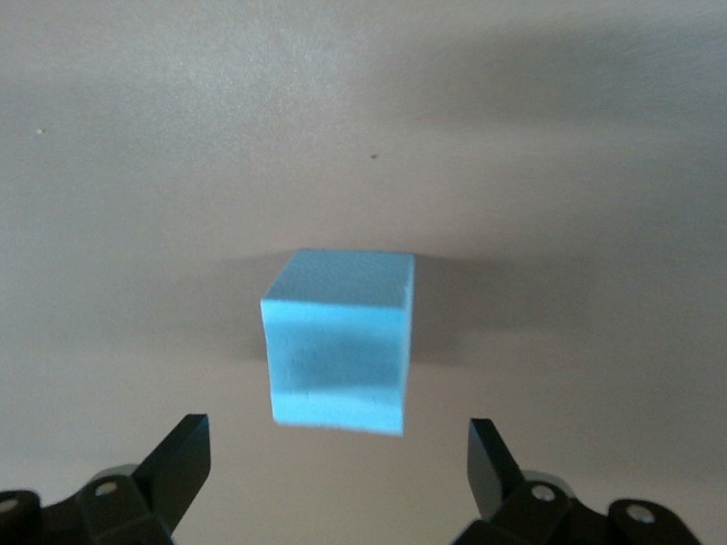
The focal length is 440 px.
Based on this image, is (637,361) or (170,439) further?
(637,361)

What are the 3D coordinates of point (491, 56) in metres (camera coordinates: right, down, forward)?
(0.049, -0.087, 0.172)

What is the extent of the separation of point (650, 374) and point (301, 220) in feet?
0.627

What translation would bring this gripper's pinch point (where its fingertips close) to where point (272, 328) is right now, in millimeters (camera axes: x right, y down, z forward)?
(-26, -42, 5)

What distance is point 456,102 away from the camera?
181 mm

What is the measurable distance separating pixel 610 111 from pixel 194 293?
0.700 ft

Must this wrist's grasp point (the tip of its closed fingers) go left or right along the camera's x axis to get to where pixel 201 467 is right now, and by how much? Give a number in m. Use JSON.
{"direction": "left", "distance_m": 0.044}

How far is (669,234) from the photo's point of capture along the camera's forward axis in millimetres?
192

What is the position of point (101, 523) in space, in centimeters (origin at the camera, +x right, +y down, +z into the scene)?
(-5.4, 5.0, 8.9)

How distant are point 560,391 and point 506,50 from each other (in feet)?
0.552

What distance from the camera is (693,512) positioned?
0.255 m

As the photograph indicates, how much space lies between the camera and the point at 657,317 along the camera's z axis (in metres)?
0.208

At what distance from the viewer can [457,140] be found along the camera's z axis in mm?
187

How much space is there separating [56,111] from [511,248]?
221mm

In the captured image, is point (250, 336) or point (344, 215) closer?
point (344, 215)

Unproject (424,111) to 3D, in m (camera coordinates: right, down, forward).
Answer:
(0.024, -0.069, 0.184)

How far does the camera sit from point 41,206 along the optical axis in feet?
0.740

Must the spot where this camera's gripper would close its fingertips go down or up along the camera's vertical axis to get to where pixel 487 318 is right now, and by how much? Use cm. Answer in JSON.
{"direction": "up", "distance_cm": 4.2}

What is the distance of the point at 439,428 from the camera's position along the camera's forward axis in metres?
0.253

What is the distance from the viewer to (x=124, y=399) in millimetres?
276

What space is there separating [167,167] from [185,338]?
9.7cm

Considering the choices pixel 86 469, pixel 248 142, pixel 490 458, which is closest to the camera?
pixel 490 458

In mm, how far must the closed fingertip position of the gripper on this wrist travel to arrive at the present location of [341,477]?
133

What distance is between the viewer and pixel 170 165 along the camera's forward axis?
0.208 m

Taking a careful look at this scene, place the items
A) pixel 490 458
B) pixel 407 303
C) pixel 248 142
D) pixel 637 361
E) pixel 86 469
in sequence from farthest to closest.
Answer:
1. pixel 86 469
2. pixel 637 361
3. pixel 248 142
4. pixel 407 303
5. pixel 490 458

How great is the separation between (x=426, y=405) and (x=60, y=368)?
226 millimetres

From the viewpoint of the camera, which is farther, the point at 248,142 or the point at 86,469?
the point at 86,469
